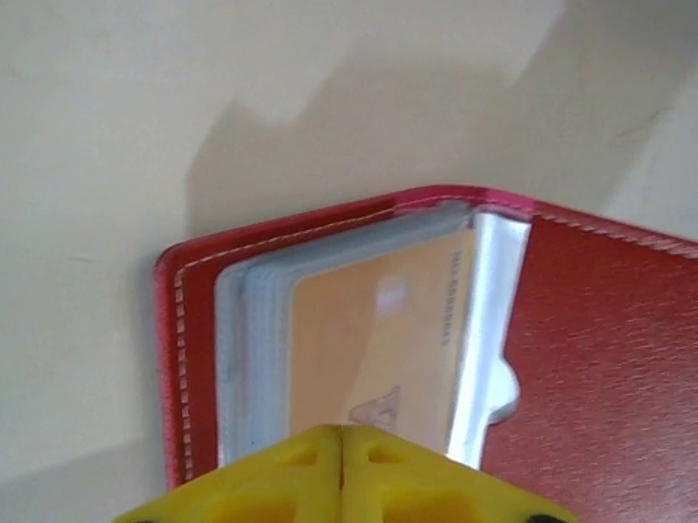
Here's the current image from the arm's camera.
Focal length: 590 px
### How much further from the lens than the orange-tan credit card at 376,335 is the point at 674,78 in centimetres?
9 cm

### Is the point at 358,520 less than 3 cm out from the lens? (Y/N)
N

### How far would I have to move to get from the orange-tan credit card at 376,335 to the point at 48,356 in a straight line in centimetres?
6 cm

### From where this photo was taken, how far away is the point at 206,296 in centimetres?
11 cm

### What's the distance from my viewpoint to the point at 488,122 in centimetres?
15 cm

